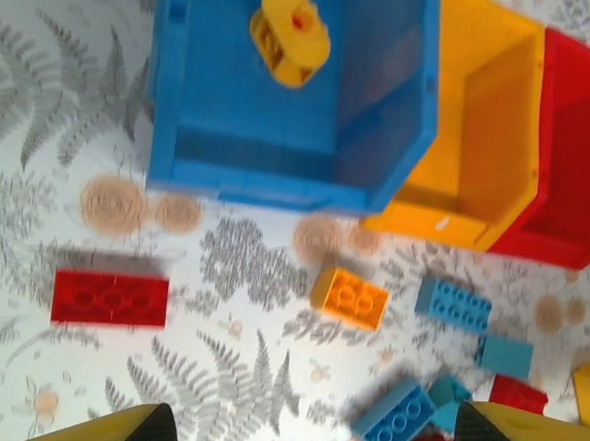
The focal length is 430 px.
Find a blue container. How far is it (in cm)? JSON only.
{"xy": [333, 144], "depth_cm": 34.3}
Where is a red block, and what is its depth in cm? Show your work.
Pixel: (85, 297)
Edge pixels: (109, 323), (111, 274)
Size in pixels = √((111 - 109)² + (323 - 274)²) = 49 px
Physical size ≈ 3.0 cm
Distance from the camera = focal length × physical size / size in pixels = 430 × 3.0 / 49 = 26.3 cm
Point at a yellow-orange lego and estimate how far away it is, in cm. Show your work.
Pixel: (343, 295)
Edge pixels: (316, 283), (383, 312)
Size in pixels = √((383 - 316)² + (312 - 283)²) = 73 px
Physical size ≈ 5.4 cm
Distance from the camera = focal length × physical size / size in pixels = 430 × 5.4 / 73 = 31.8 cm
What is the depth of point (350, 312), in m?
0.319
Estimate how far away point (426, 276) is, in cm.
37.5
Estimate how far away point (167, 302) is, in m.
0.272
